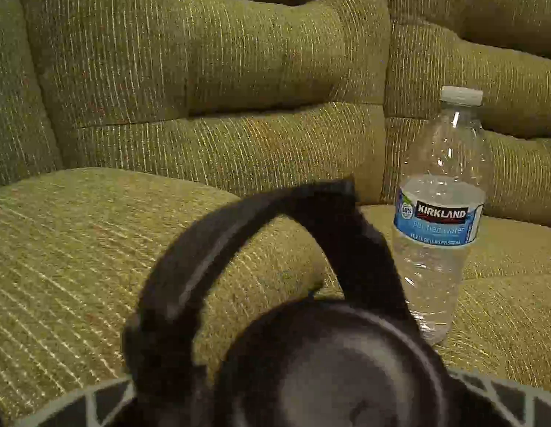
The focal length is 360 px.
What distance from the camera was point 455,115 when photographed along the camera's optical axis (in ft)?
0.749

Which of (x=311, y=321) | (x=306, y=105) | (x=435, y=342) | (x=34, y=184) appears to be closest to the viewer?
(x=311, y=321)

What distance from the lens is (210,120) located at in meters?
0.620

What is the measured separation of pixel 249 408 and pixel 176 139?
0.534m

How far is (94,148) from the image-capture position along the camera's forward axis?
0.518 metres

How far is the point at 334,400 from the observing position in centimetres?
7.2

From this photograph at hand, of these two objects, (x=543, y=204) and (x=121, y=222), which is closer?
(x=121, y=222)

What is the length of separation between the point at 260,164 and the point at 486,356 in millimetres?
461

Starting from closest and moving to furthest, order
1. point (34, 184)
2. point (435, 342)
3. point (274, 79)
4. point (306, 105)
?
point (435, 342)
point (34, 184)
point (274, 79)
point (306, 105)

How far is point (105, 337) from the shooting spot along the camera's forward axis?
7.14 inches

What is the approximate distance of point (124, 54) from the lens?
1.631ft

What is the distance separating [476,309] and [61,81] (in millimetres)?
640

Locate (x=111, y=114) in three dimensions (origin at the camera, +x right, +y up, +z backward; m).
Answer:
(-0.227, 0.139, -0.510)

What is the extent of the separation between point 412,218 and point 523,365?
0.281 meters

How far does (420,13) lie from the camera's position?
2.557 feet

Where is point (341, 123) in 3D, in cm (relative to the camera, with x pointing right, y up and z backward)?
(13.0, 18.2, -72.3)

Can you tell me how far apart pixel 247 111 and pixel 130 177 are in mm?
313

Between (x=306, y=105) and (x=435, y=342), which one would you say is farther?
(x=306, y=105)

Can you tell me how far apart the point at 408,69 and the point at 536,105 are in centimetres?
31.7

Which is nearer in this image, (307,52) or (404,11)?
(307,52)

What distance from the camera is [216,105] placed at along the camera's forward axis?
24.33 inches

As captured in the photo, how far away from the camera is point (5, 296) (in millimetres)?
195

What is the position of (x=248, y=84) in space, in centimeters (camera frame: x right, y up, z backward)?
(-4.6, 21.9, -62.7)
